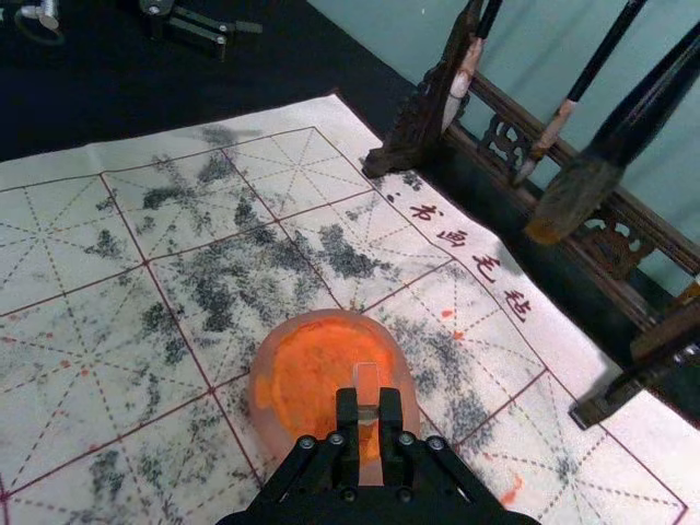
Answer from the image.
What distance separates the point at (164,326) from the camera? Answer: 25.9 cm
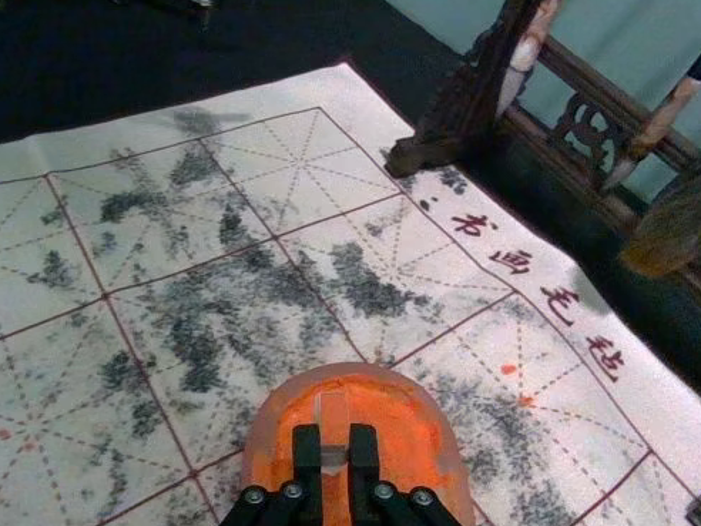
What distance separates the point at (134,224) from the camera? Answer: 30.7 cm
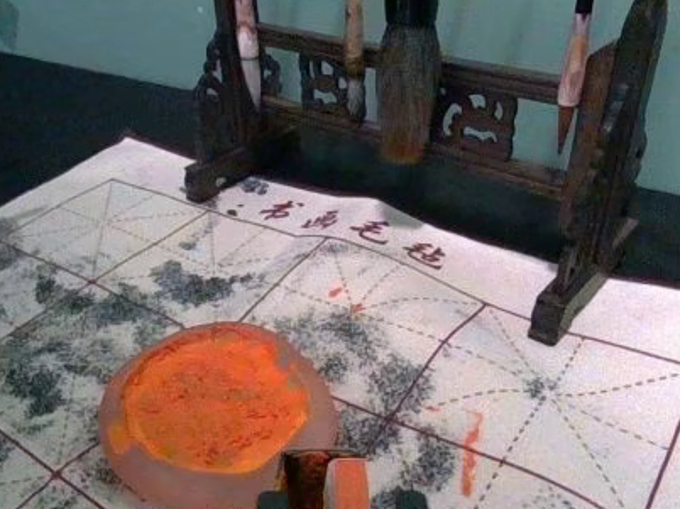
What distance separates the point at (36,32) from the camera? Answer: 75.5 cm
